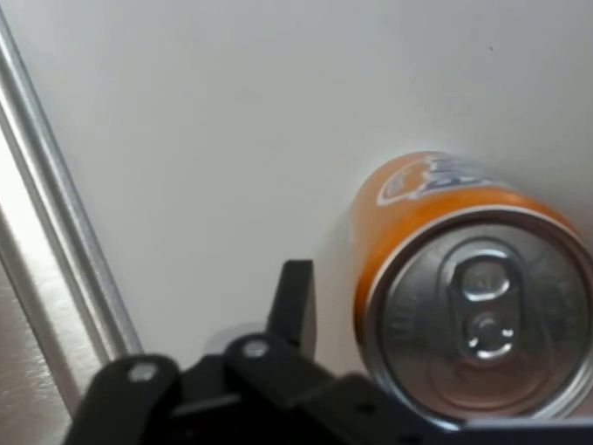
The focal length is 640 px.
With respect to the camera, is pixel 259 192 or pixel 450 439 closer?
pixel 450 439

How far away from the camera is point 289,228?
23.9 cm

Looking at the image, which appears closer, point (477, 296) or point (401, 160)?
point (477, 296)

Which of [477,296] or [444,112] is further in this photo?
[444,112]

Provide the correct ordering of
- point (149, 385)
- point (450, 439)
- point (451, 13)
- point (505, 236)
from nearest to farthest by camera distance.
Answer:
point (450, 439) → point (149, 385) → point (505, 236) → point (451, 13)

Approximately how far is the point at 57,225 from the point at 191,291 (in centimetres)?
5.2

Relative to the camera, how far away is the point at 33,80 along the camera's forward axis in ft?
0.763

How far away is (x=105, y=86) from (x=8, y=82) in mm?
31

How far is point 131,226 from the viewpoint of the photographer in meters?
0.241

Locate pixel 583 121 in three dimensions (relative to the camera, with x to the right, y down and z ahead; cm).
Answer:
(10.6, -3.7, 22.6)

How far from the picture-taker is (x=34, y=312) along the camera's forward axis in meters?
0.241

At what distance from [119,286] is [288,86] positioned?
0.316 ft

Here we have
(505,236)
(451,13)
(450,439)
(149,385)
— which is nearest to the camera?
(450,439)

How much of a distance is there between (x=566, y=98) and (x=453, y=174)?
7.6cm

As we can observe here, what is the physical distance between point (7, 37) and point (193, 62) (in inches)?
2.41

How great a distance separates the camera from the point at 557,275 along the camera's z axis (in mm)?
141

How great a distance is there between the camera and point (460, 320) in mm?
144

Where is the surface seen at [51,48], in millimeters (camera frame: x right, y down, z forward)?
(-84, -60, 230)

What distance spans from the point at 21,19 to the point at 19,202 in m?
0.063

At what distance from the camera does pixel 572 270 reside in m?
0.141

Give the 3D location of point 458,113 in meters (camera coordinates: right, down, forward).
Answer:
(0.059, -0.040, 0.228)

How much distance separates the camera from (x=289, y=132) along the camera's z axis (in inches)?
9.13

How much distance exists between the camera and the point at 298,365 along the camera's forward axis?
112 millimetres
